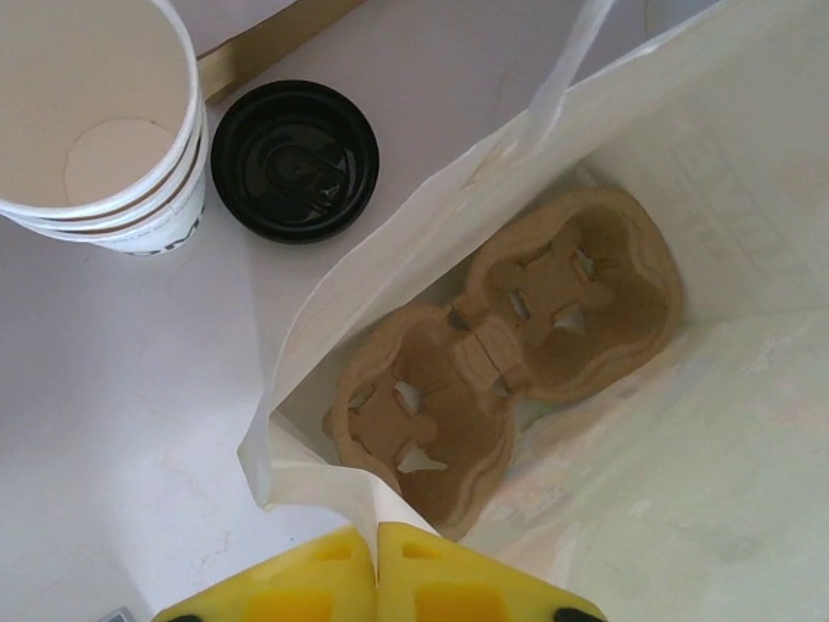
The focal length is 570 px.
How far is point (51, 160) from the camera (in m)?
0.254
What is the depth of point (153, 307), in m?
0.311
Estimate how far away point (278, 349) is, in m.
0.324
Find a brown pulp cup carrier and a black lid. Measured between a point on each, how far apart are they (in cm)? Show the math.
Brown pulp cup carrier: pixel (567, 305), depth ~ 32.4 cm
Black lid: pixel (292, 147), depth ~ 31.9 cm
Offset in the image plane ~ 18.1 cm
Depth offset = 32.4 - 31.9 = 0.5 cm
Distance = sqrt(offset in the image plane**2 + depth offset**2) = sqrt(18.1**2 + 0.5**2) = 18.1 cm
